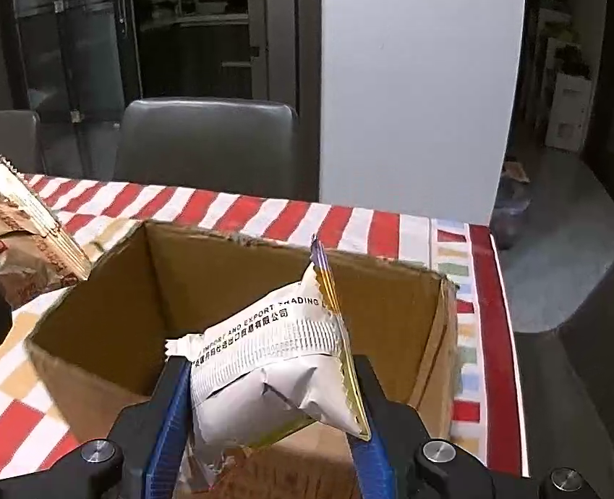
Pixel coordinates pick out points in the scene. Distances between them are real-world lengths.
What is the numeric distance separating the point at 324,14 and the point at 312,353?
4.258ft

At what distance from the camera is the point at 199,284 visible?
342 mm

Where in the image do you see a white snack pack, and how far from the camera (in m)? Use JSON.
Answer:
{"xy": [275, 379], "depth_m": 0.099}

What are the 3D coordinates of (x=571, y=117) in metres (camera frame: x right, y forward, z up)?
(2.050, 2.881, 0.990)

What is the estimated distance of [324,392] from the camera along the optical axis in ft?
0.320

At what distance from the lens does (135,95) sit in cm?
157.9

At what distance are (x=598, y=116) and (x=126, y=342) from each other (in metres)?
3.485

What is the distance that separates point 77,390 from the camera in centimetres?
21.1

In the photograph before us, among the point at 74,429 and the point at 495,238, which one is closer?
the point at 74,429

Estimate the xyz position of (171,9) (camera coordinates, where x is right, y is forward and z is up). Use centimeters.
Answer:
(-113.5, 334.3, 208.7)

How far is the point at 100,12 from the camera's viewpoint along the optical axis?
1.428 metres

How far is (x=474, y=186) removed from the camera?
1.379 m

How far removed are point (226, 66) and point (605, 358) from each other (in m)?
3.371

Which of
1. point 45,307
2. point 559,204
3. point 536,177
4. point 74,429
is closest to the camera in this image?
point 74,429

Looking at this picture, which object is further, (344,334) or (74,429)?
(74,429)

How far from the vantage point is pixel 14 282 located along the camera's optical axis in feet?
0.390

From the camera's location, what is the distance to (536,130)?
3.254 metres

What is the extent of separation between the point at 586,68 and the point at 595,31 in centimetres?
31.7
